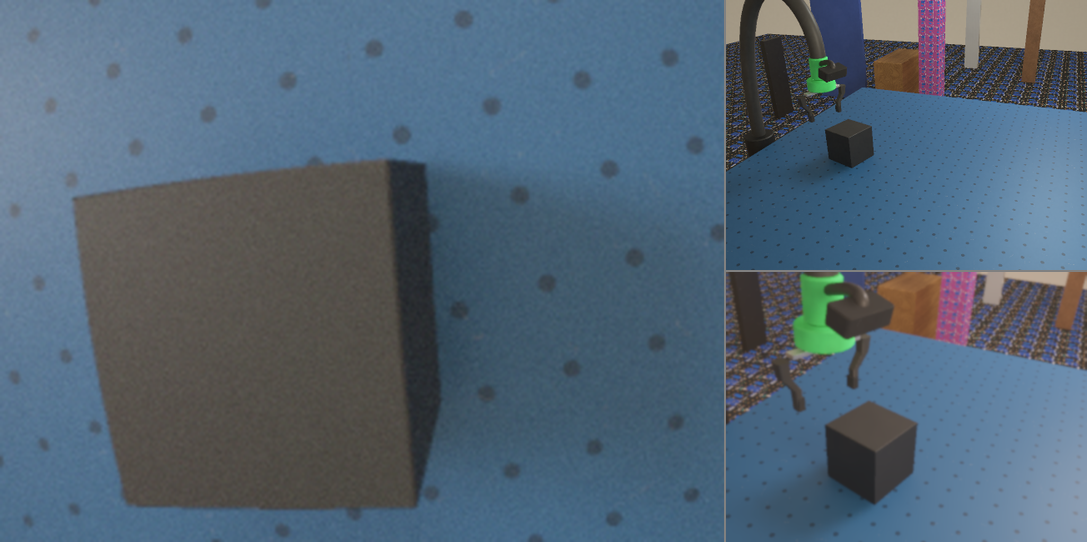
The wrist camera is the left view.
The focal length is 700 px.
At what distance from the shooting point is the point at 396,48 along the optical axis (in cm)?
25.3

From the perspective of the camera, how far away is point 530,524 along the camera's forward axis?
26.9 cm

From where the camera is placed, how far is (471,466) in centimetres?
27.0

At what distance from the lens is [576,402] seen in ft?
0.85

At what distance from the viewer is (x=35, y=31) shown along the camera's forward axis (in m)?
0.28

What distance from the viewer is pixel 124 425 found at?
0.627ft
